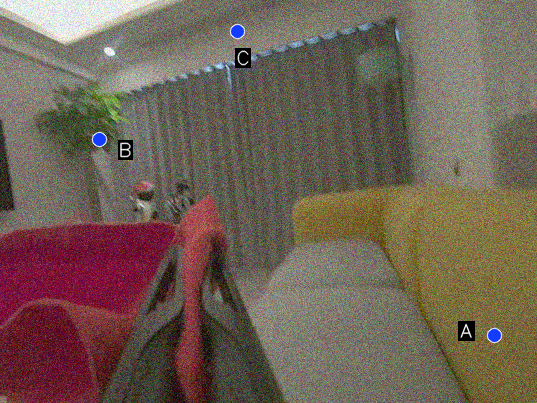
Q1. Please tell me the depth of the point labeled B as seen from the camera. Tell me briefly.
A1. 3.17 m.

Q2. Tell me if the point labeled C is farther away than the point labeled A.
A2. Yes

